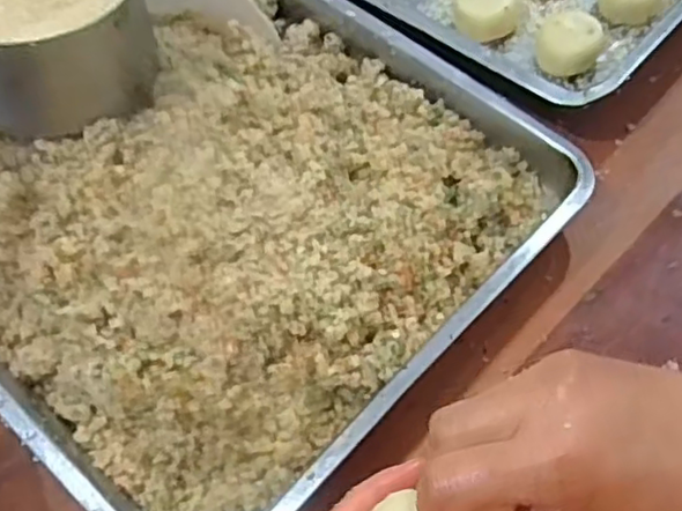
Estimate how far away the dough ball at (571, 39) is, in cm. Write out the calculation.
Opposite edges: (534, 43), (607, 43)
Real size: about 5.9 cm
Size in pixels = 607 - 534 = 73 px
Focal length: about 750 px
Depth = focal length * real size / size in pixels = 750 * 5.9 / 73 = 60.6 cm
